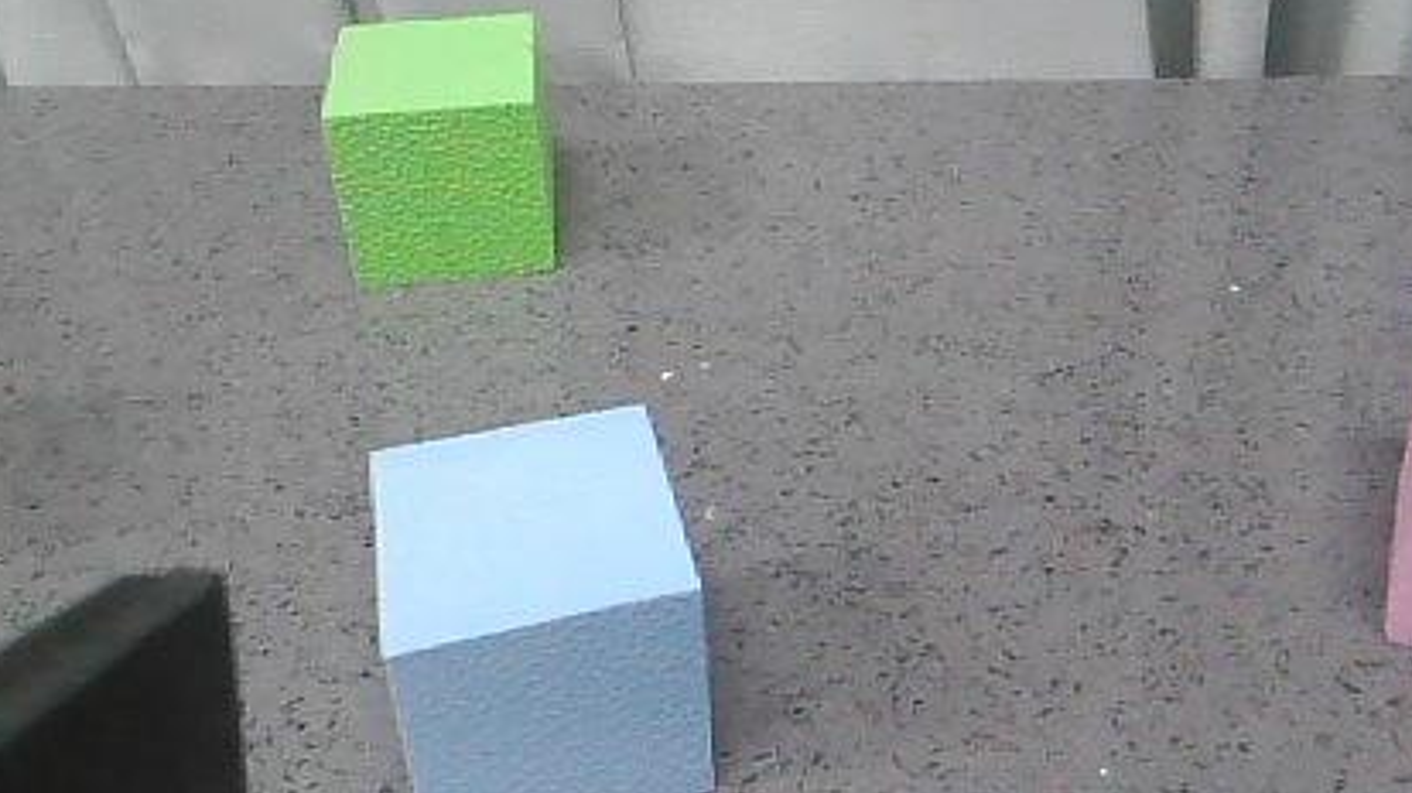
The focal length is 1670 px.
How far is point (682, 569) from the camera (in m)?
0.329
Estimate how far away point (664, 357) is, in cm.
48.7
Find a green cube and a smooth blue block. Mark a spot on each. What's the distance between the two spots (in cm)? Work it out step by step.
Green cube: pixel (435, 100), depth: about 49.0 cm
Smooth blue block: pixel (545, 623), depth: about 31.8 cm
Gap across the image: about 13.4 cm
Depth gap = 49.0 - 31.8 = 17.2 cm
Distance = sqrt(gap across the image^2 + depth gap^2) = sqrt(13.4^2 + 17.2^2) = 21.8 cm
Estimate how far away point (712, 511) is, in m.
0.432
